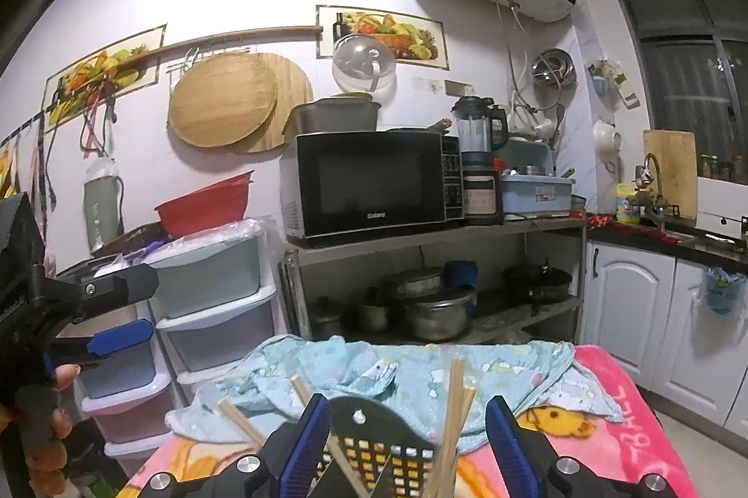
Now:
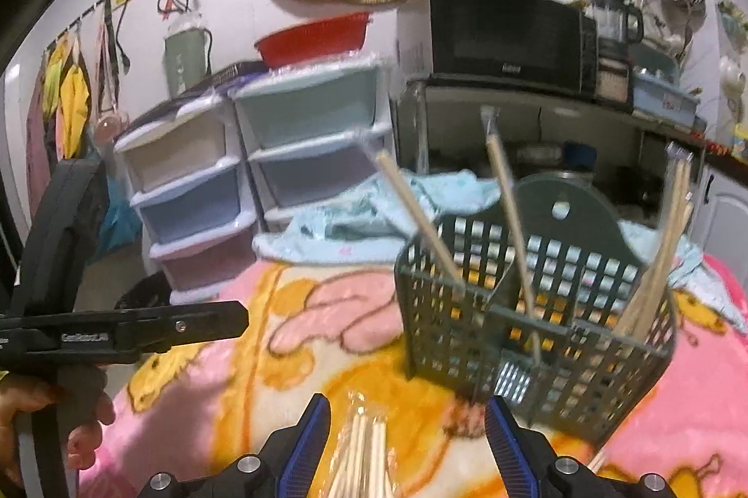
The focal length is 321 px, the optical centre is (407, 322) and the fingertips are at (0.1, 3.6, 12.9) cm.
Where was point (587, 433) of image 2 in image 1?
out of view
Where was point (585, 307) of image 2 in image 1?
[403, 479]
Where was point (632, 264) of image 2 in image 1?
[426, 448]
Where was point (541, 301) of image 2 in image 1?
[369, 478]
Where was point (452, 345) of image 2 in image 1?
out of view
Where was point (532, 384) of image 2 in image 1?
out of view
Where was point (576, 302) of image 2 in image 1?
[391, 480]
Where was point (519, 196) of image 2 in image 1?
[328, 410]
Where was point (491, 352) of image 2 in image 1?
out of view
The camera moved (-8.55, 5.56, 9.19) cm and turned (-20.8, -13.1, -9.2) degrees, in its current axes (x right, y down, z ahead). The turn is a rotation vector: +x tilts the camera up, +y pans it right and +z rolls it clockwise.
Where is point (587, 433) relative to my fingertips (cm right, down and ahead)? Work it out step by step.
Match in image 1: out of view, so can't triangulate
Depth ~ 19.9 cm
Right of the camera ~ 13.3 cm
Down from the camera ~ 8.2 cm
From the fingertips = (right, down, depth) - fingertips = (13.3, 8.2, 19.9) - (0.1, 3.6, 12.9) = (13.2, 4.6, 7.0) cm
Is that point where the fingertips would close? no
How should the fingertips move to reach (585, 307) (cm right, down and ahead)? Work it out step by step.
Match in image 1: (403, 479)
Lens distortion: too large to triangulate
Depth ~ 21.5 cm
Right of the camera ~ 13.5 cm
Down from the camera ~ -1.2 cm
From the fingertips = (right, down, depth) - fingertips = (13.5, -1.2, 21.5) - (0.1, 3.6, 12.9) = (13.4, -4.8, 8.6) cm
Is that point where the fingertips would close? no
